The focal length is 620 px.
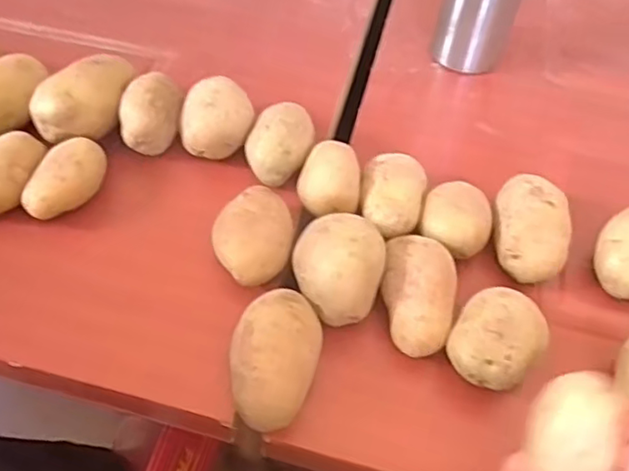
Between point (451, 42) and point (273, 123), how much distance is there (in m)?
0.237

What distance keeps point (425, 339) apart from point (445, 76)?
0.329 meters

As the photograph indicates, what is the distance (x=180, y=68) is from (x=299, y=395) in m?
0.359

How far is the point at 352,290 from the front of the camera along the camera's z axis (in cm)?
40.2

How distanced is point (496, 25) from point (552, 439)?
0.422 metres

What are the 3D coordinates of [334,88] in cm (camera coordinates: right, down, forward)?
(1.8, -13.8, 58.1)

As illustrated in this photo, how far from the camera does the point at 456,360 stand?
405 mm

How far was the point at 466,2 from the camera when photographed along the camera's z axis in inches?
23.05

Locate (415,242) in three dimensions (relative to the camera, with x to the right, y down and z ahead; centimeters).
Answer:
(7.1, 0.5, 43.9)

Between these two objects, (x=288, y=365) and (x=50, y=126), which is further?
(x=50, y=126)

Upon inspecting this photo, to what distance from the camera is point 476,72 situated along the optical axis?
63.2 centimetres

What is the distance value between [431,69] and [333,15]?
119 mm

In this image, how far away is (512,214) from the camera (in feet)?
1.550

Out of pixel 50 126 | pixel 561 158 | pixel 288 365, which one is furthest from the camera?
pixel 561 158

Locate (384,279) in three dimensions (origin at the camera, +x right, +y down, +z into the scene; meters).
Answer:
(0.048, 0.030, 0.432)

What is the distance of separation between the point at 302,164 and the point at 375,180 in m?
0.059

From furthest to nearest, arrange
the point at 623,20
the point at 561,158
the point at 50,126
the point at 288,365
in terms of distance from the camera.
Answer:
the point at 623,20
the point at 561,158
the point at 50,126
the point at 288,365

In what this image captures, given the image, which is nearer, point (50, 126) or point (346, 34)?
point (50, 126)

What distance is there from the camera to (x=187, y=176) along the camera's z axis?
1.674 ft

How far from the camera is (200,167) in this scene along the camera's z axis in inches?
20.15

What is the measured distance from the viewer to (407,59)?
635 millimetres

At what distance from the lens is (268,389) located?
36.9cm

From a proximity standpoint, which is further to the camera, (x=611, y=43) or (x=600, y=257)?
(x=611, y=43)
